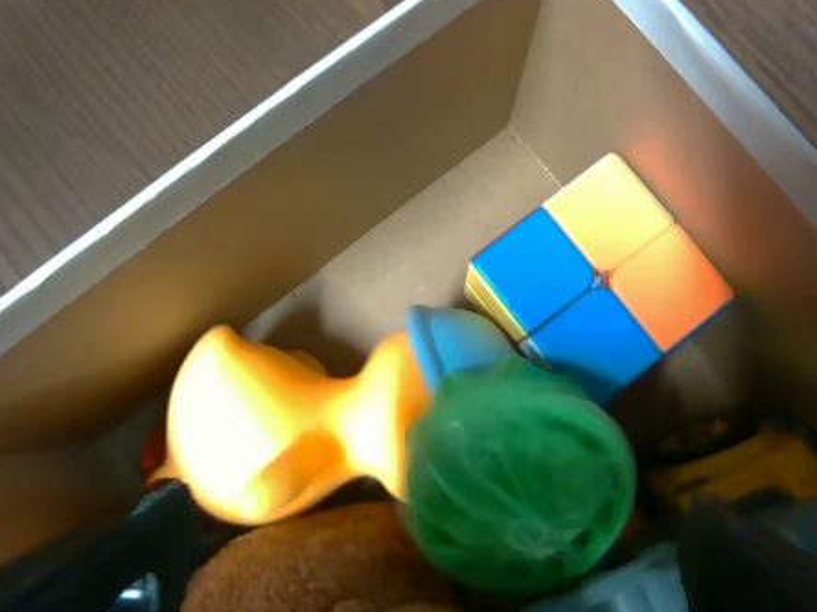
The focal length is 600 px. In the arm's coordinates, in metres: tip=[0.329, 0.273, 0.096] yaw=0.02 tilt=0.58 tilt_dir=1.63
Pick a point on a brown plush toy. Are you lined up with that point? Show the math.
Brown plush toy: at (321, 583)
Where the gripper would land: (432, 505)
Error right in the image ≈ -0.024 m
Error up in the image ≈ -0.018 m
Image right, in the arm's axes = (cos(yaw), sin(yaw)) = (cos(0.02), sin(0.02)) = (1.000, 0.020)
Image up, in the arm's axes = (-sin(yaw), cos(yaw)) = (-0.020, 1.000)
Move = error right × image right + error up × image up = -0.024 × (1.000, 0.020) + (-0.018) × (-0.020, 1.000) = (-0.024, -0.018) m
New position = tip + move = (0.329, 0.273) + (-0.024, -0.018) = (0.305, 0.255) m
Distance to move = √((-0.024)² + (-0.018)²) = 0.030 m
Lined up (within 0.02 m)? 0.030 ≥ 0.02, so no
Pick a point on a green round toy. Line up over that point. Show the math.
Green round toy: at (521, 464)
Where the gripper would land: (432, 505)
Error right in the image ≈ 0.018 m
Error up in the image ≈ 0.010 m
Image right, in the arm's axes = (cos(yaw), sin(yaw)) = (cos(0.02), sin(0.02)) = (1.000, 0.020)
Image up, in the arm's axes = (-sin(yaw), cos(yaw)) = (-0.020, 1.000)
Move = error right × image right + error up × image up = 0.018 × (1.000, 0.020) + 0.010 × (-0.020, 1.000) = (0.018, 0.010) m
New position = tip + move = (0.329, 0.273) + (0.018, 0.010) = (0.347, 0.283) m
Distance to move = √(0.018² + 0.010²) = 0.021 m
Lined up already (within 0.02 m)? 0.021 ≥ 0.02, so no
